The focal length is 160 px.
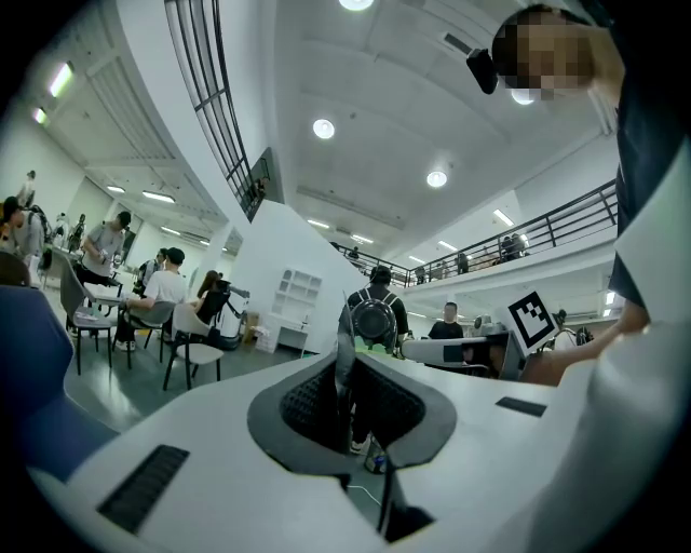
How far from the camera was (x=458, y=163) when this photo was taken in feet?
12.323

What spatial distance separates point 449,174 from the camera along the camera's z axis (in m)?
4.198

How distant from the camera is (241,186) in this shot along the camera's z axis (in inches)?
130.08

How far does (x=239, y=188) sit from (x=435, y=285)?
6.211m

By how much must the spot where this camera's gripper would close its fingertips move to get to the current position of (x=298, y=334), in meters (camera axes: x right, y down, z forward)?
(-1.165, 1.435, 3.658)

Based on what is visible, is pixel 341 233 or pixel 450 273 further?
pixel 341 233

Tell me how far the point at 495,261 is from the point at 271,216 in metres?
6.407

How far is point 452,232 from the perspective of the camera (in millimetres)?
6457

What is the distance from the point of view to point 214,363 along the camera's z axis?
1.782m

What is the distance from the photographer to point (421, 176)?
15.497 feet

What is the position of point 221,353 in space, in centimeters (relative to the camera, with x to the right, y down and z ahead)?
(-124.7, 81.0, 131.6)

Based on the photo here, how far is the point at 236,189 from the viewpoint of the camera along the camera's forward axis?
10.357 feet

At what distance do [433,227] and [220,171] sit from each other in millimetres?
7368

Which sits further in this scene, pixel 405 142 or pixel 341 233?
pixel 341 233

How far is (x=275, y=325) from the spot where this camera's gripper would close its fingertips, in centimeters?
370.5

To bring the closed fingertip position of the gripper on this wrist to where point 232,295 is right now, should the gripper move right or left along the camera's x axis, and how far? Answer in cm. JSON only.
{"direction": "left", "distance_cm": 203.7}

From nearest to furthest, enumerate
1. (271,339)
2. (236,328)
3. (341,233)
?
1. (236,328)
2. (271,339)
3. (341,233)

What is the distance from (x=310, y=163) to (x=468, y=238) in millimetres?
7442

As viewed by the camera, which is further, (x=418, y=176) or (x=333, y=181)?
(x=333, y=181)

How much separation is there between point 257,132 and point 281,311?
4.432m

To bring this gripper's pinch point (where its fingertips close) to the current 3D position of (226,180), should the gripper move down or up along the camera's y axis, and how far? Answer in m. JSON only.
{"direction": "up", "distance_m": 1.769}

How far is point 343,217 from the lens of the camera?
27.254ft

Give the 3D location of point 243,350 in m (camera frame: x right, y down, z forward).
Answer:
(-1.986, 1.498, 2.697)

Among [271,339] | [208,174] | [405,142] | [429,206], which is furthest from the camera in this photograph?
[429,206]

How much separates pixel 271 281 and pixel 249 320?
3.662 ft

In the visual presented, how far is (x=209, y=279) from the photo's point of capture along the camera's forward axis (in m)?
1.806

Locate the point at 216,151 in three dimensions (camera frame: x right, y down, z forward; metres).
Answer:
(-2.239, -2.107, 1.987)
